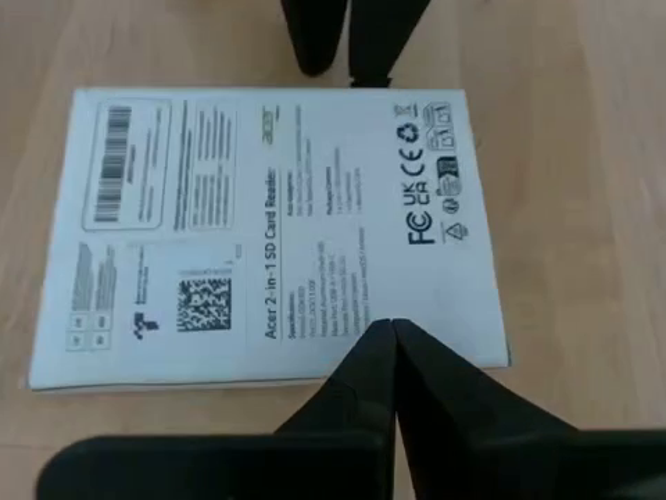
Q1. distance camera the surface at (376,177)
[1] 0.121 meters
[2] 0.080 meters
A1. [1] 0.121 meters

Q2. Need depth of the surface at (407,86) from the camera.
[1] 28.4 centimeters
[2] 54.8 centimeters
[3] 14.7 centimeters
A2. [3] 14.7 centimeters

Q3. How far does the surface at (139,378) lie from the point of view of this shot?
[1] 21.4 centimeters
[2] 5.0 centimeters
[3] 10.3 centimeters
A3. [3] 10.3 centimeters

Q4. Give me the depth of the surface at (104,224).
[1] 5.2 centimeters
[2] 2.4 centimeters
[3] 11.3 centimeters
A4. [3] 11.3 centimeters

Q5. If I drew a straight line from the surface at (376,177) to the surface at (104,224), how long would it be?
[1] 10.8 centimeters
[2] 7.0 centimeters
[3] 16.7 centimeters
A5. [2] 7.0 centimeters

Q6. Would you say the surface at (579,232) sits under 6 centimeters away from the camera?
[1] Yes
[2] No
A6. [2] No

